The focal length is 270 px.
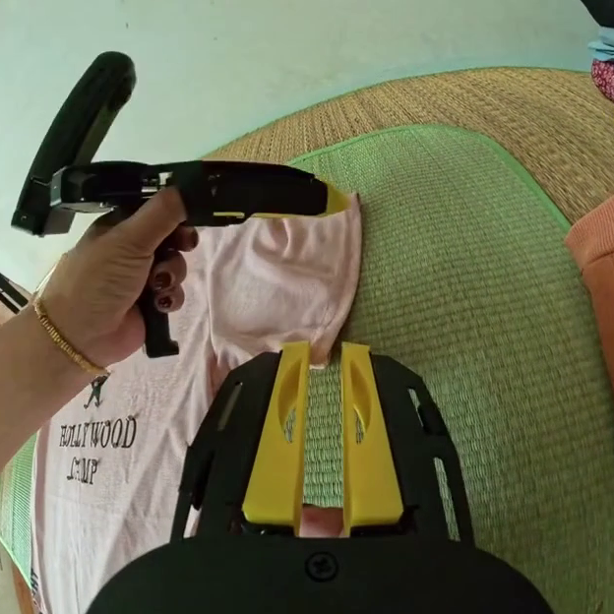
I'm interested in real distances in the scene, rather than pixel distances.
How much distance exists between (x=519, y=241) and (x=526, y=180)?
0.346ft

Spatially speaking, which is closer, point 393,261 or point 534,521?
point 534,521

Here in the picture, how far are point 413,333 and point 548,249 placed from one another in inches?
5.86

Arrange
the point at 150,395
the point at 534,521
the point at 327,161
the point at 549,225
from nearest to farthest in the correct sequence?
the point at 534,521 → the point at 549,225 → the point at 150,395 → the point at 327,161

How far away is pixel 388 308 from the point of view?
0.220 meters

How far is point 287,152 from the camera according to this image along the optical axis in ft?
1.566

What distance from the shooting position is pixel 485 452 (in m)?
0.134

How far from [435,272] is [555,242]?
0.121m

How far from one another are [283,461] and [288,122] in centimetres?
70.1

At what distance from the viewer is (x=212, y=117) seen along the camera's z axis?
0.619 metres

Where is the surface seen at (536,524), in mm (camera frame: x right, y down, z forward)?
(139, 124, 94)

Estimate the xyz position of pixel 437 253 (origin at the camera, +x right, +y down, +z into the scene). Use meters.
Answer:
(0.114, -0.050, 0.228)

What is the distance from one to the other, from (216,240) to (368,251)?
22.5 cm

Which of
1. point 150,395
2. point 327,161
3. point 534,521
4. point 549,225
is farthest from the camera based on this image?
point 327,161

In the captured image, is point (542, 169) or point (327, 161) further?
point (327, 161)

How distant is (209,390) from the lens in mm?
253

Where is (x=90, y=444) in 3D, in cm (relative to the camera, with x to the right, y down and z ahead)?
(-33.4, 18.9, 30.8)

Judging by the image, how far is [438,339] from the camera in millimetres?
188

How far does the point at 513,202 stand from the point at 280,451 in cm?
30.4

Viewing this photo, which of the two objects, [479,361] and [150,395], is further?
[150,395]

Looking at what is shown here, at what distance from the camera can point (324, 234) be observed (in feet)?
0.963

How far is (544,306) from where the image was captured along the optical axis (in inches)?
6.42

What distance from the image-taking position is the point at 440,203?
0.852 ft
